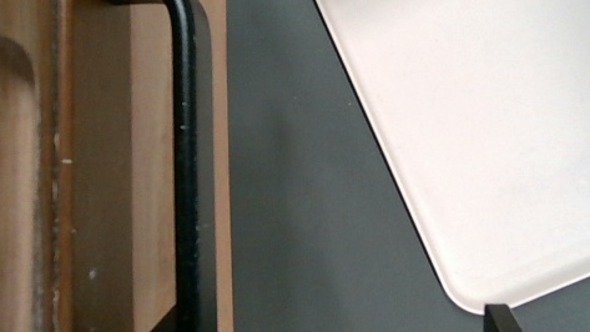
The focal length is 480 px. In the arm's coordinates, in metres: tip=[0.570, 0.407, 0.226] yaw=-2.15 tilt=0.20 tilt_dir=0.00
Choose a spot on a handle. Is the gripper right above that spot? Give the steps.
Handle: at (186, 160)
Going straight down, the gripper lands at: (391, 224)
Offset right in the picture ~ -0.034 m
Offset up in the picture ~ 0.050 m
Picture right, in the arm's axes = (cos(yaw), sin(yaw)) = (cos(-2.15), sin(-2.15)) = (-0.547, -0.837)
Picture up, in the arm's axes = (-sin(yaw), cos(yaw)) = (0.837, -0.547)
Move = offset right * picture right + offset up * picture up = -0.034 * (-0.547, -0.837) + 0.050 * (0.837, -0.547) = (0.060, 0.001) m
Goal = tip + move = (0.570, 0.407) + (0.060, 0.001) = (0.630, 0.408) m
Distance to move = sqrt(0.060**2 + 0.001**2) = 0.060 m
Lined up (within 0.02 m)? 0.060 >= 0.02, so no
